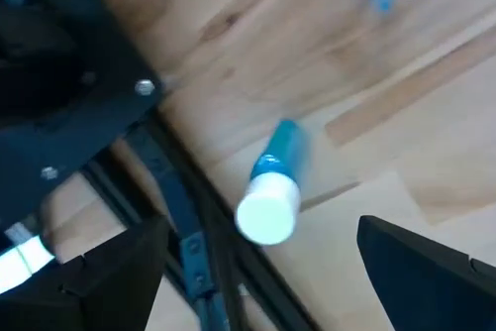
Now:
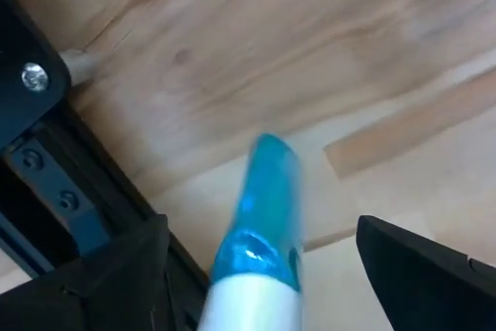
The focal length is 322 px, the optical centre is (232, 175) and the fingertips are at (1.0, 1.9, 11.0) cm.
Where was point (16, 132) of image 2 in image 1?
[129, 122]
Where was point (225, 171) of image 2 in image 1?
[258, 146]
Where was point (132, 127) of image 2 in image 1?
[196, 120]
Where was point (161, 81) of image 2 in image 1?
[216, 88]
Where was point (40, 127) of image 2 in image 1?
[144, 118]
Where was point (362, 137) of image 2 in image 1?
[349, 117]
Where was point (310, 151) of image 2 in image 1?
[315, 128]
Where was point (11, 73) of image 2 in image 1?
[129, 86]
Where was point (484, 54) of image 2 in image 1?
[417, 59]
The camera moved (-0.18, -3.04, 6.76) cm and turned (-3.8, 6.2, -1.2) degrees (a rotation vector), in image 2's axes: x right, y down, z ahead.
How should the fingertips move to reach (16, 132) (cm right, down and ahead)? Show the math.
In image 1: (129, 122)
Lens distortion: small
Corrected for the turn = (129, 122) rotated by (3.8, -6.2, 1.2) degrees = (89, 94)
Shift in x = 89 - 16 = 73 px
Pixels from centre = 89 - 232 = -143 px
Depth = (focal length · move right - pixels from centre · move ahead) / shift = (322 · (-0.18) - (-143) · 6.76) / 73 = (-57.96 - (-966.68)) / 73 = 908.72 / 73 = 12.4 cm
Right of the camera = (x - centre x) · depth / focal length = (16 - 232) · 12.4 / 322 = -8.3 cm
Down from the camera = (y - centre y) · depth / focal length = (132 - 175) · 12.4 / 322 = -1.7 cm
From the fingertips = (right, down, depth) - fingertips = (-8.3, -1.7, 12.4) - (1.0, 1.9, 11.0) = (-9.3, -3.6, 1.4) cm
Would the fingertips close on that exact spot? no
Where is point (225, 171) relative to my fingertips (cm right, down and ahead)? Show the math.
In image 1: (258, 146)
Lens distortion: small
Corrected for the turn = (258, 146) rotated by (3.8, -6.2, 1.2) degrees = (224, 125)
Shift in y = 125 - 171 = -46 px
Pixels from centre = 125 - 175 = -50 px
Depth = (focal length · move down - pixels from centre · move ahead) / shift = (322 · (-3.04) - (-50) · 6.76) / (-46) = (-978.88 - (-338)) / (-46) = -640.88 / (-46) = 13.9 cm
Right of the camera = (x - centre x) · depth / focal length = (225 - 232) · 13.9 / 322 = -0.3 cm
Down from the camera = (y - centre y) · depth / focal length = (171 - 175) · 13.9 / 322 = -0.2 cm
From the fingertips = (right, down, depth) - fingertips = (-0.3, -0.2, 13.9) - (1.0, 1.9, 11.0) = (-1.3, -2.1, 2.9) cm
Would the fingertips close on that exact spot? no
